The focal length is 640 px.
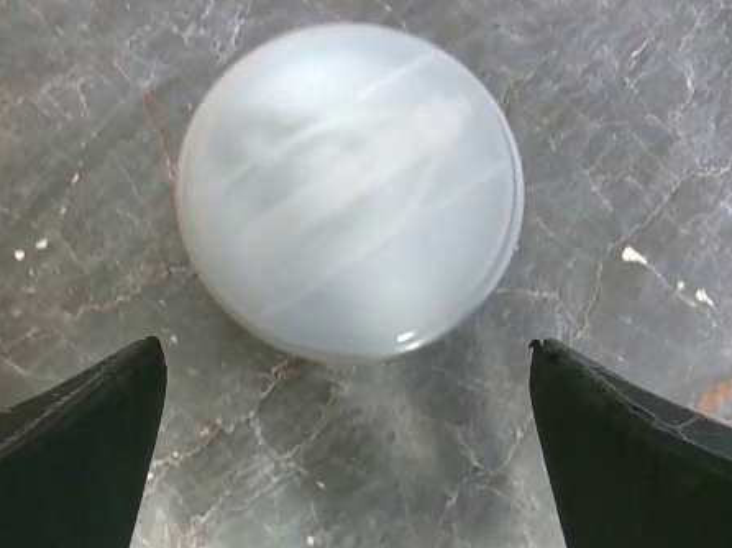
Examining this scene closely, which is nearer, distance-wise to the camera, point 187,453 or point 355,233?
point 355,233

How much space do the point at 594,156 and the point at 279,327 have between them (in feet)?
0.420

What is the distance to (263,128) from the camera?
4.93 inches

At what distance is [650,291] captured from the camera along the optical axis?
0.641 feet

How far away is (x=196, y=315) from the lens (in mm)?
188

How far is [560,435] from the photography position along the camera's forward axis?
129mm

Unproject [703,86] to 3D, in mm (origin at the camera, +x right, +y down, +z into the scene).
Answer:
(108, -60, 207)

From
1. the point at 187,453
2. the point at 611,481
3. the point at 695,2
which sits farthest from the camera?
the point at 695,2

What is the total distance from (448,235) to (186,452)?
107 mm

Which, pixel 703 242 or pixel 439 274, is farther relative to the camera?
pixel 703 242

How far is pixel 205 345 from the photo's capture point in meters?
0.187

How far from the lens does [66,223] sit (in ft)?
0.625

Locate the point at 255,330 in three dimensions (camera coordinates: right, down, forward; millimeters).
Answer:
(-21, 11, 121)

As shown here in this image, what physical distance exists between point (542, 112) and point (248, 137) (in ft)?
0.370

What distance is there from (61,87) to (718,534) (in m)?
0.203

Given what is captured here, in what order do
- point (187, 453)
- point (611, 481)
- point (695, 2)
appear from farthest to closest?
point (695, 2) → point (187, 453) → point (611, 481)

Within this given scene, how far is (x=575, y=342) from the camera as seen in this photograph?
0.192 m

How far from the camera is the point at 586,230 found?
7.77 inches

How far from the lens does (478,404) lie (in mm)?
188

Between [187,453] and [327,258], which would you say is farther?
[187,453]

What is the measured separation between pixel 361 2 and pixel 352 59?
0.293 feet

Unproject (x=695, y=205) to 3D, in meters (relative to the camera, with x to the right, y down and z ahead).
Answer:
(0.102, -0.021, 0.200)

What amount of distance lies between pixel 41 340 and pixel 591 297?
0.164 m
